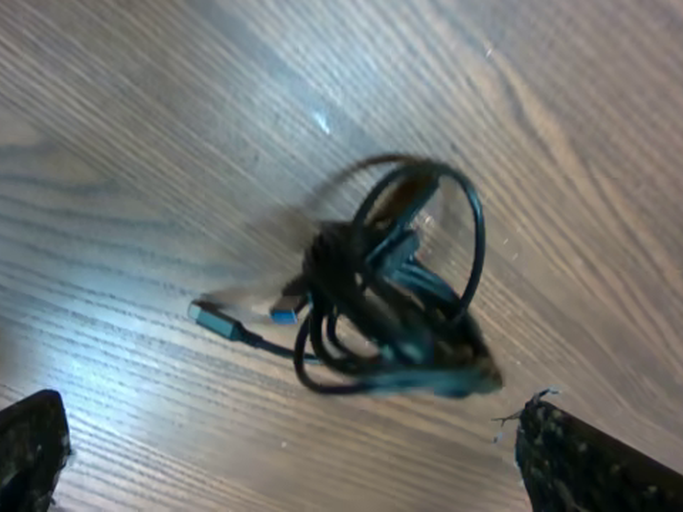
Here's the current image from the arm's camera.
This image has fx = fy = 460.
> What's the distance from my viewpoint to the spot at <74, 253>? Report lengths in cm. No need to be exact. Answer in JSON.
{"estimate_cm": 21}
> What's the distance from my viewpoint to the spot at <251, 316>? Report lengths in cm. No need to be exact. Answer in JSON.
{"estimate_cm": 25}
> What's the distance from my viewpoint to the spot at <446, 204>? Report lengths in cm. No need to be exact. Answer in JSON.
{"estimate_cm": 26}
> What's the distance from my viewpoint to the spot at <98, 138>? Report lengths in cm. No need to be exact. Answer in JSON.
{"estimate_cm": 20}
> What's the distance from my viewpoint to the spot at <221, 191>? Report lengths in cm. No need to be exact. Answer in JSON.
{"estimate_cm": 22}
